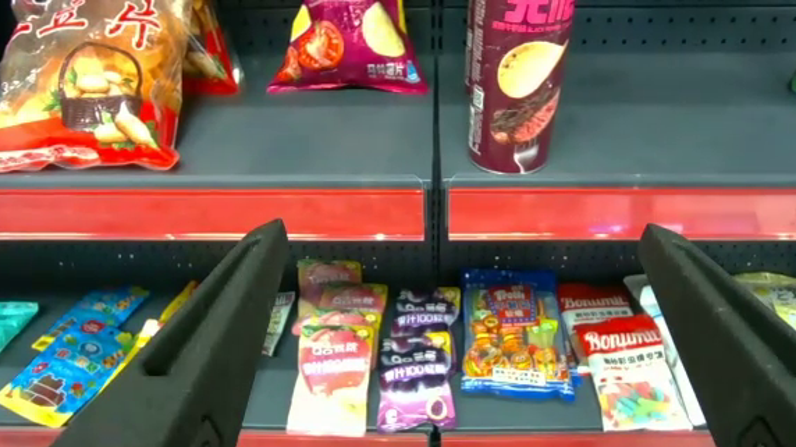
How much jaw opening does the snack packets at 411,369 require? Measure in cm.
around 11.7 centimetres
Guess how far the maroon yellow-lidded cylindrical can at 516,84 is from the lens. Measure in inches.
around 12.1 inches
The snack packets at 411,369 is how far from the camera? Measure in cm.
around 67.4 centimetres
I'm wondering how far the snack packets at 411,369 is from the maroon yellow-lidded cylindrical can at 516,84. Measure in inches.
around 18.5 inches
